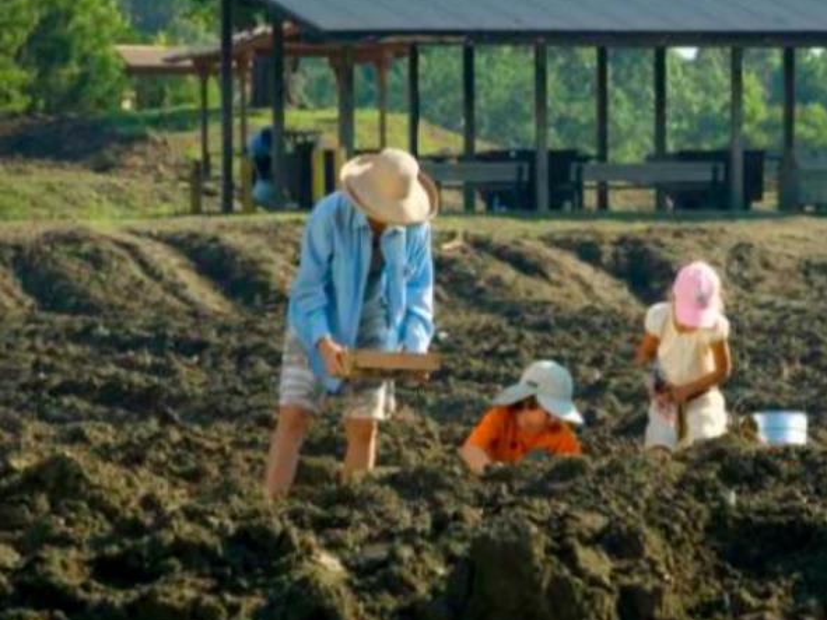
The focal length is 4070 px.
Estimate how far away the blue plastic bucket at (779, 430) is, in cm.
1798.4
